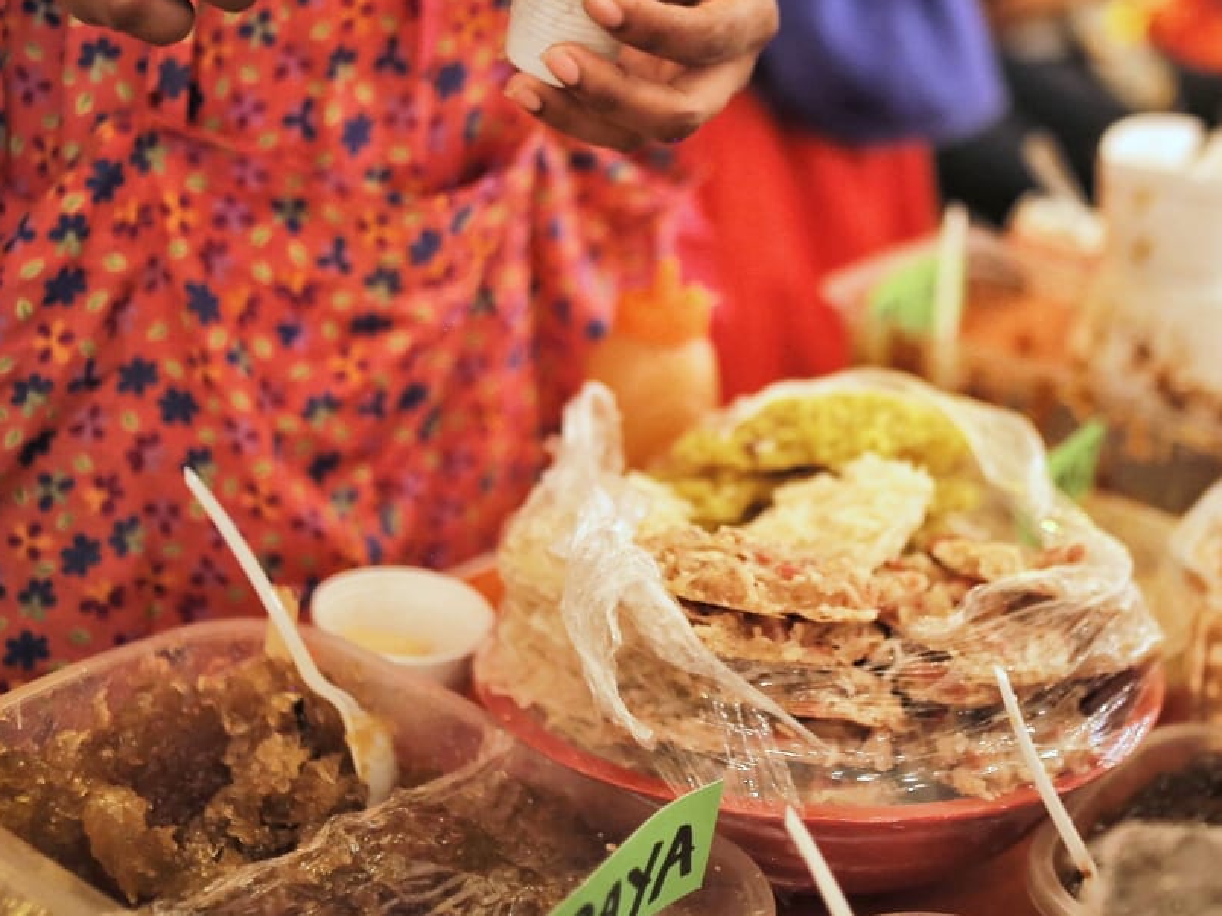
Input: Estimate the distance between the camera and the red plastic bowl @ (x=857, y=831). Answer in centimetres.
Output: In camera coordinates, the red plastic bowl @ (x=857, y=831) has a depth of 82.8 centimeters.
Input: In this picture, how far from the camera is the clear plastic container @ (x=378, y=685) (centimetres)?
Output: The clear plastic container @ (x=378, y=685) is at a depth of 86.8 centimeters.
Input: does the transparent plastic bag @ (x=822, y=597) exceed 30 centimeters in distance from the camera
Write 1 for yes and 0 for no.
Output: 1
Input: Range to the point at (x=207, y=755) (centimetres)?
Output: The point at (x=207, y=755) sits 83.1 centimeters from the camera.
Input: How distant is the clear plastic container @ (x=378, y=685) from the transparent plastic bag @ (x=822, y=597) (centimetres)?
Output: A straight line from the transparent plastic bag @ (x=822, y=597) to the clear plastic container @ (x=378, y=685) would be 16.9 centimeters long.
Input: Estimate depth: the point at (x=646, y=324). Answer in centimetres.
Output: Relative to the camera, the point at (x=646, y=324) sits at a depth of 107.7 centimeters.
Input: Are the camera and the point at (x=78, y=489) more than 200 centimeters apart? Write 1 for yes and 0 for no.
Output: 0
